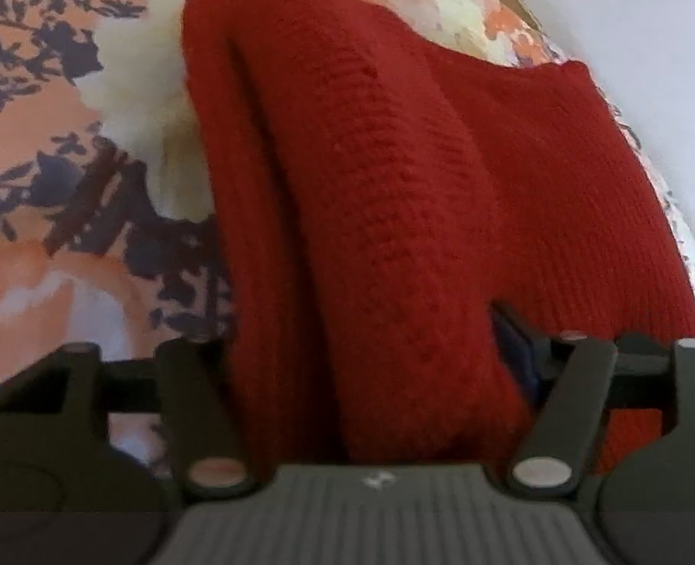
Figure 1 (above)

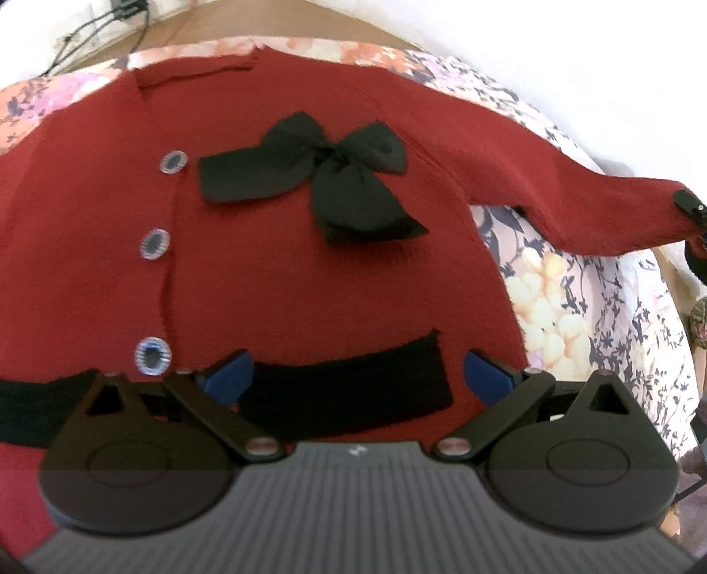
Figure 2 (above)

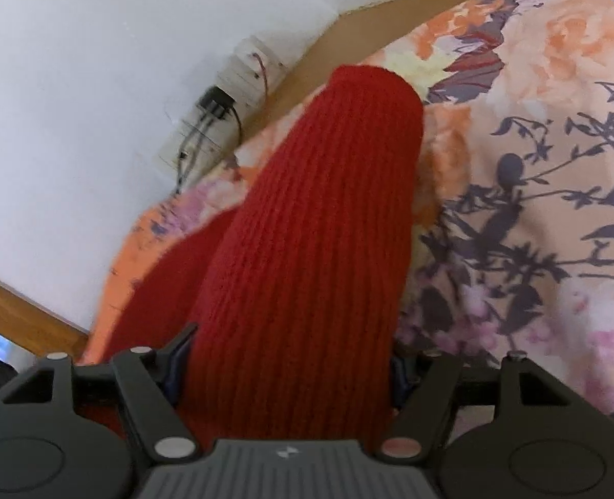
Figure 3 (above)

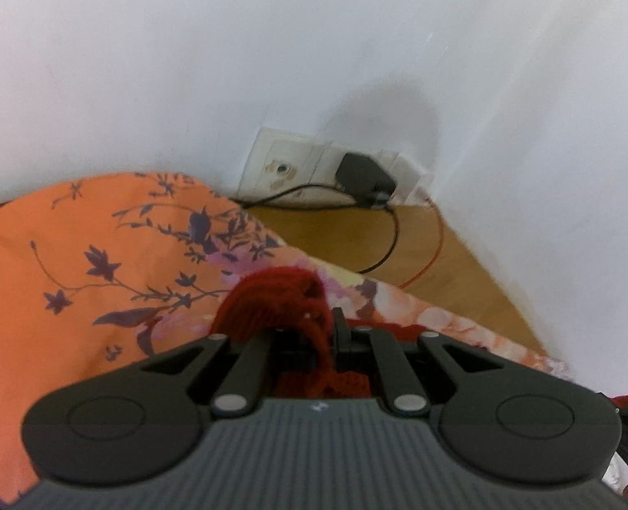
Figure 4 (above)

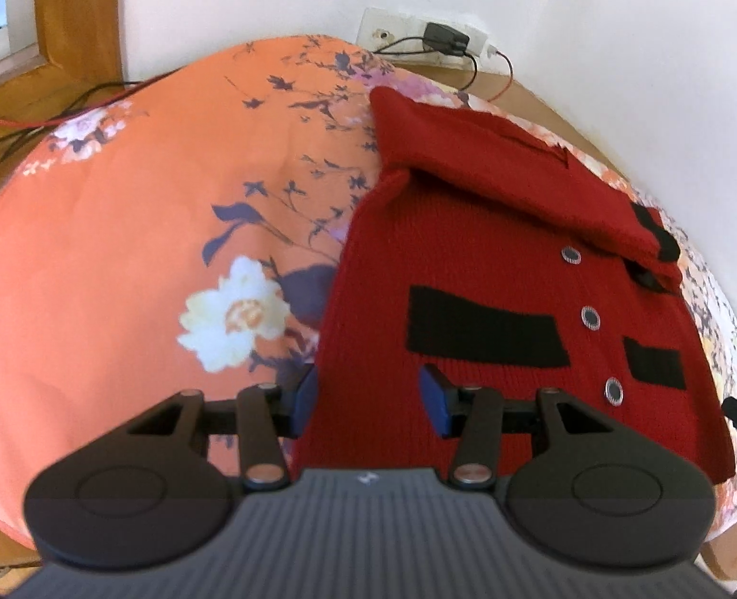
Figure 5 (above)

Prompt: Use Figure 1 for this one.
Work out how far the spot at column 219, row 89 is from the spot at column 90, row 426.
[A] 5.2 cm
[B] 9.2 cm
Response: [B] 9.2 cm

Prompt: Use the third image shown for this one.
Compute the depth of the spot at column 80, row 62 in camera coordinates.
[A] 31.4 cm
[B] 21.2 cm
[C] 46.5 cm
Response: [C] 46.5 cm

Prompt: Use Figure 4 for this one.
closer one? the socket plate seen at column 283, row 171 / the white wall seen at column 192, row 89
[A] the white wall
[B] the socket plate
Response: [A] the white wall

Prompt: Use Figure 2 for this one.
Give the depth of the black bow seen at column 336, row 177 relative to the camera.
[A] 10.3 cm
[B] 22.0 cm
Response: [B] 22.0 cm

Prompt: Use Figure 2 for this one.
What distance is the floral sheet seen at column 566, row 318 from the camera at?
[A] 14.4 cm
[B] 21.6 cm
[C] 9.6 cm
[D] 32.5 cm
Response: [B] 21.6 cm

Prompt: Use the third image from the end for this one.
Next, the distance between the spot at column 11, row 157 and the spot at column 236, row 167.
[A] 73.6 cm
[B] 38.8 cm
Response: [B] 38.8 cm

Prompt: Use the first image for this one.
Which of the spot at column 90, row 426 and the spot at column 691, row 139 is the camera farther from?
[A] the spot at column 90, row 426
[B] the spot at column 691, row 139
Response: [B] the spot at column 691, row 139

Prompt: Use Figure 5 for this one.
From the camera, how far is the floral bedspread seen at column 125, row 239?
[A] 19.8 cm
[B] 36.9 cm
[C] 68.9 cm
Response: [A] 19.8 cm

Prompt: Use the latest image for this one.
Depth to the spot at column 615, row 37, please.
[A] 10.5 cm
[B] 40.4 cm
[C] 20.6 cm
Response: [B] 40.4 cm

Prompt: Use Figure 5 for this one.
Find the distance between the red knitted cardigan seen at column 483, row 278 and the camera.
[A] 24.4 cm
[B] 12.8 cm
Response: [A] 24.4 cm

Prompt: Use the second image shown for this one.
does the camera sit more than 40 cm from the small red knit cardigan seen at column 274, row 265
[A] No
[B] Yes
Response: [A] No

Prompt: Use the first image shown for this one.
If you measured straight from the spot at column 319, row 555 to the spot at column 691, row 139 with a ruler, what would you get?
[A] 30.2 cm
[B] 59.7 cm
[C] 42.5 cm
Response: [B] 59.7 cm

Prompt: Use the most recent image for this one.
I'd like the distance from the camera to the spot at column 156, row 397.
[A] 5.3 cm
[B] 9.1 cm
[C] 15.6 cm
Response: [C] 15.6 cm

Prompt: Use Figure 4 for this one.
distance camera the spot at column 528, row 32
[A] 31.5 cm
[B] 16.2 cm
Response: [A] 31.5 cm

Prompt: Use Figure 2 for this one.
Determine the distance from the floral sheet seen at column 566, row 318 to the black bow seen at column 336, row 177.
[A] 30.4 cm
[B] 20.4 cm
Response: [B] 20.4 cm

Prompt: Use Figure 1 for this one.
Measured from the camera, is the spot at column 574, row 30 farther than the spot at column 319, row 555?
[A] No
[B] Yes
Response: [B] Yes

